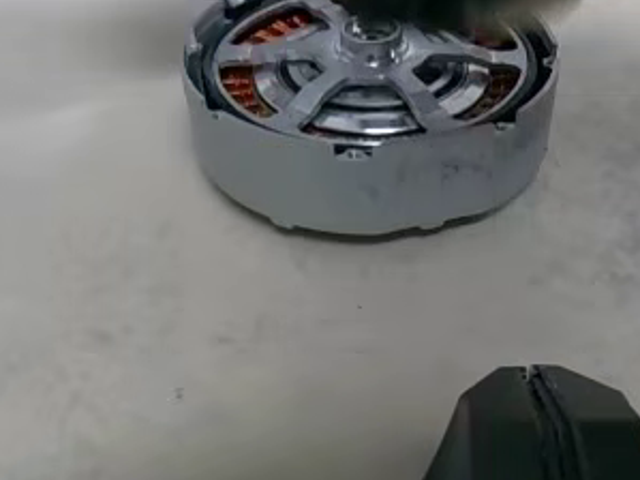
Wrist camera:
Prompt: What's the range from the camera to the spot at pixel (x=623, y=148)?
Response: 8.9 in

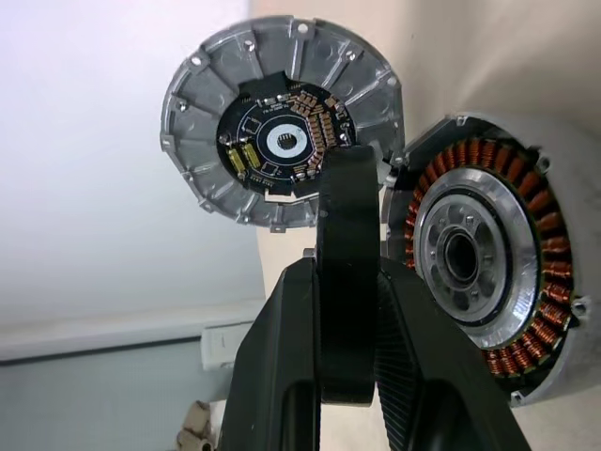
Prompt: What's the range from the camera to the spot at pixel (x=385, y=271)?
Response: 3.4 in

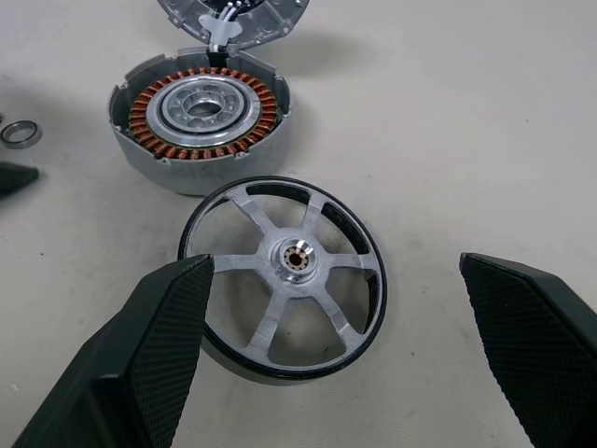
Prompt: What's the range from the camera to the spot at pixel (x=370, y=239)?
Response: 6.3 in

